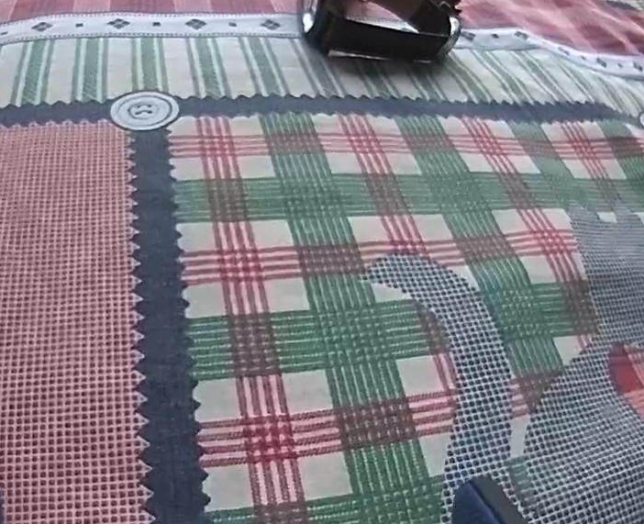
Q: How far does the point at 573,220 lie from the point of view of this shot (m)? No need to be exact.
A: It's roughly 0.19 m from the lens.
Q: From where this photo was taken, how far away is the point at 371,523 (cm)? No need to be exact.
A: Roughly 11 cm.
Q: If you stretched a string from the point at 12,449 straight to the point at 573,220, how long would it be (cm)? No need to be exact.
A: Estimated: 19 cm.
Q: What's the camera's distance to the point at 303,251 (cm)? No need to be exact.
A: Approximately 16 cm.
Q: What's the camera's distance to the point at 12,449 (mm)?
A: Roughly 104 mm.
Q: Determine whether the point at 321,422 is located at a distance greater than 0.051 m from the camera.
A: yes
